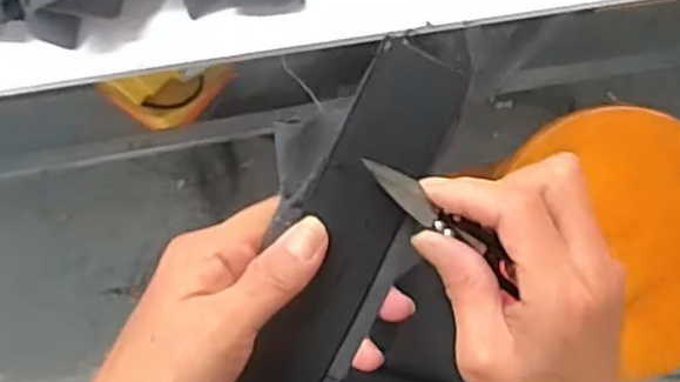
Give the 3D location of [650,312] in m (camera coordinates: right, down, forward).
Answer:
(0.327, 0.127, 0.757)

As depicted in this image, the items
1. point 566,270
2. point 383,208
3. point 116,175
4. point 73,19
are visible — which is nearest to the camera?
point 566,270

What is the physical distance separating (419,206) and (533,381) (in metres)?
0.078

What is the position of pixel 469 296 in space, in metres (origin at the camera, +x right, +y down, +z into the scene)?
(0.048, 0.040, 0.278)

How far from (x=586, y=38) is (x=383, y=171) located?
1300 mm

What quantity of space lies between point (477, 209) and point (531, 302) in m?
0.038

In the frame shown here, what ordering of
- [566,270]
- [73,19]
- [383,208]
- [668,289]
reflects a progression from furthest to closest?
[668,289]
[73,19]
[383,208]
[566,270]

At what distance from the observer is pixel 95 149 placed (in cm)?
127.7

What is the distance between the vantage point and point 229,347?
0.266 metres

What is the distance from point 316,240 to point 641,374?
0.602 m

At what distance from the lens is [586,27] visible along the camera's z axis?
57.13 inches

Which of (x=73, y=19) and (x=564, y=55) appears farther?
(x=564, y=55)

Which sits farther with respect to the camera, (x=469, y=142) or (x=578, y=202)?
(x=469, y=142)

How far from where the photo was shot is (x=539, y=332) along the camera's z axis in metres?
0.255

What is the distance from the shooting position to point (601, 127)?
76.9cm

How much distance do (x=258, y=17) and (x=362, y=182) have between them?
332 mm

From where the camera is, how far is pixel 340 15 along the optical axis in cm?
59.5

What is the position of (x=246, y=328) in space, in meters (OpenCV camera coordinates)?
(-0.033, 0.049, 0.271)

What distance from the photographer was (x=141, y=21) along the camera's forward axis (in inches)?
23.24

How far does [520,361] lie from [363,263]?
2.90 inches

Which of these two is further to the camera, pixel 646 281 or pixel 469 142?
pixel 469 142

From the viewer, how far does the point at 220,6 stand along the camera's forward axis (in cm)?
58.2

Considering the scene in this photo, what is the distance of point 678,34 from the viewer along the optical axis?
146.9cm
